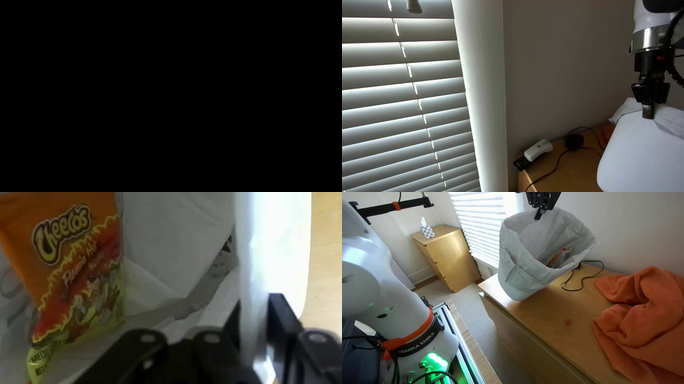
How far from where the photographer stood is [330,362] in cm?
11.3

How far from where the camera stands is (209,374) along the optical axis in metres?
0.107

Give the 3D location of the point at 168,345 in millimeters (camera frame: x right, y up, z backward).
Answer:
(-1, -16, -120)

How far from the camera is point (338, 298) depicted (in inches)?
18.56

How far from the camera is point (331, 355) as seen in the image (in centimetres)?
11.8

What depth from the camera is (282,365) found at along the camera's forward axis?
14.2 centimetres

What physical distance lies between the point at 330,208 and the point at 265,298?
35.2 centimetres

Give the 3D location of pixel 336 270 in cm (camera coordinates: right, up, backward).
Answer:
(18.7, 2.0, -46.8)

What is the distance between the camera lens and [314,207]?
457mm

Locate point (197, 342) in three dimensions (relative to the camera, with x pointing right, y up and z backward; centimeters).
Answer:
(0.8, -1.6, -12.4)

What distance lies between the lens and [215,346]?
0.123 metres

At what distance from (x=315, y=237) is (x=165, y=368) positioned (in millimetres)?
391

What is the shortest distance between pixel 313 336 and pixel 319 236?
362 millimetres

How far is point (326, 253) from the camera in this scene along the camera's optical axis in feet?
1.524

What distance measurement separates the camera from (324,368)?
0.109 metres
